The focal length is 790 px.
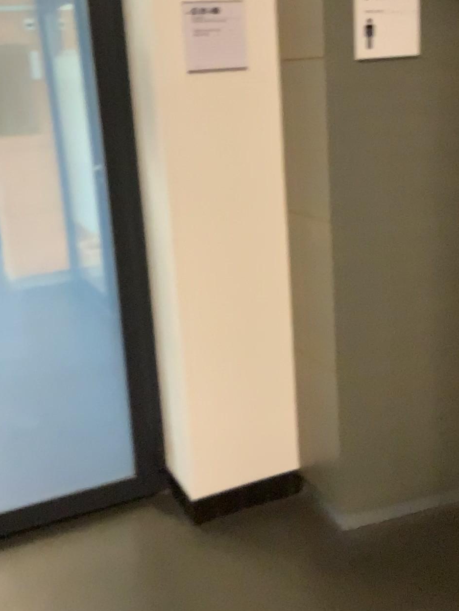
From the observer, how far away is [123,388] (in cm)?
294

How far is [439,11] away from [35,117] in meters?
1.35

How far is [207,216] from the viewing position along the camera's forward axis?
2.63 metres

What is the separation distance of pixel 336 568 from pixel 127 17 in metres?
1.94

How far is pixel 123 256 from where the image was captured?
9.36 feet

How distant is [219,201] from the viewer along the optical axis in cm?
264

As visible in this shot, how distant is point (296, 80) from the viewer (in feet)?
8.42

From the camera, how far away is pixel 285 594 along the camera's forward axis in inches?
97.8

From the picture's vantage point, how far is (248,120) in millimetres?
2606

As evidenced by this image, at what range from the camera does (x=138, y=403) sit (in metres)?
2.99

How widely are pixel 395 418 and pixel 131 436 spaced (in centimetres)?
99

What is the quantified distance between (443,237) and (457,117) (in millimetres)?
399

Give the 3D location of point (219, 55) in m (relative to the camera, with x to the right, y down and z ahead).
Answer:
(-0.03, -0.81, 2.51)

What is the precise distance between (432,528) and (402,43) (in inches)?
64.1

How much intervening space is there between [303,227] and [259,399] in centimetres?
65

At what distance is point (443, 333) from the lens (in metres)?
2.70

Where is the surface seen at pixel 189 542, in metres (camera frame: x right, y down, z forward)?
(-0.14, 0.81, 2.78)

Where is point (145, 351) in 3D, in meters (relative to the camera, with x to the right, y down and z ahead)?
(-0.31, 0.17, 2.93)
